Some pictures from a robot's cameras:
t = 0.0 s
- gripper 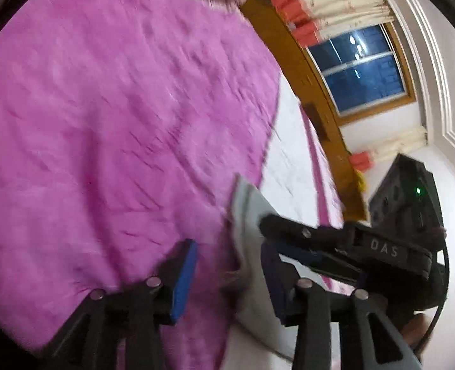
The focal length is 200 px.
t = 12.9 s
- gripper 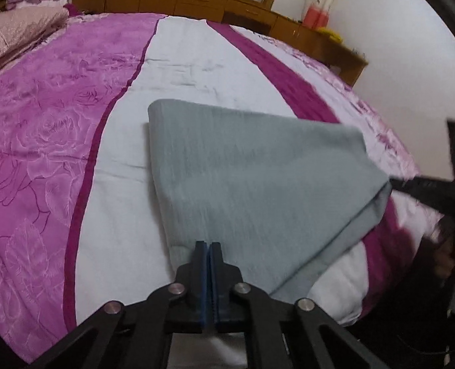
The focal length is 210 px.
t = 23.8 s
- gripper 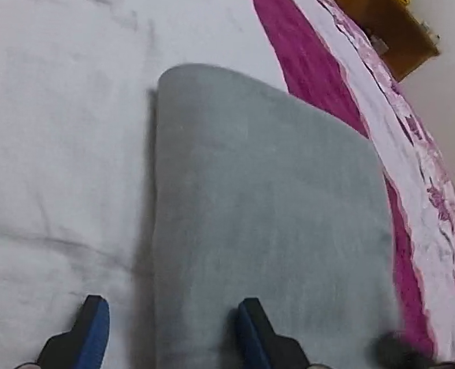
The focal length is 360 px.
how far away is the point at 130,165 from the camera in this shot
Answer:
15.5 centimetres
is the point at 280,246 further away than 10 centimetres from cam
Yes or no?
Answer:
yes
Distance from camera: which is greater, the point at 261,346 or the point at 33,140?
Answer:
the point at 33,140
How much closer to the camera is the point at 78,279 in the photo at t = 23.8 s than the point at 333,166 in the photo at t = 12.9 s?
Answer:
12.9 centimetres
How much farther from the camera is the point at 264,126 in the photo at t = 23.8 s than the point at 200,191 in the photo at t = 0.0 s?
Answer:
5.5 centimetres
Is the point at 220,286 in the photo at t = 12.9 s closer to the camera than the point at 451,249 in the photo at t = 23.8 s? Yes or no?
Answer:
yes
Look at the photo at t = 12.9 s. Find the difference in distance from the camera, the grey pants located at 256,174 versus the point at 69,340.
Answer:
15.4 centimetres
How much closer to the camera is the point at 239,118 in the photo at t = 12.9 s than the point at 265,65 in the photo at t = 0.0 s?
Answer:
41.3 centimetres
